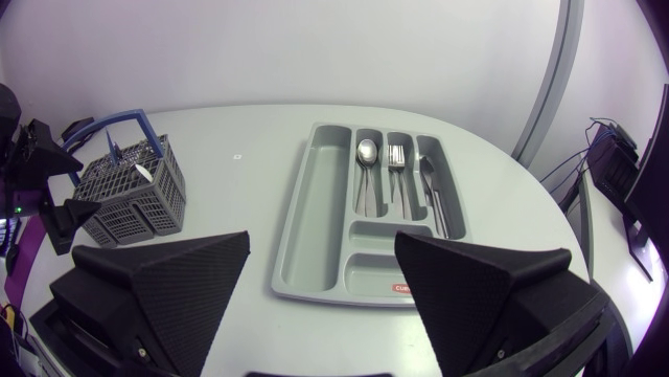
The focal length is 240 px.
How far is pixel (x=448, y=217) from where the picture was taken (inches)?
14.8 inches
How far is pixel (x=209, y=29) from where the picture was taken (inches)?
21.4 inches
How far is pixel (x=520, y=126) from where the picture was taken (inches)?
27.5 inches
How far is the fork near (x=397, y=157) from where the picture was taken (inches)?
19.3 inches
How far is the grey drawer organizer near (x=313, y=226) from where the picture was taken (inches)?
14.9 inches
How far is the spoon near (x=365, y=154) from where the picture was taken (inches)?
19.1 inches
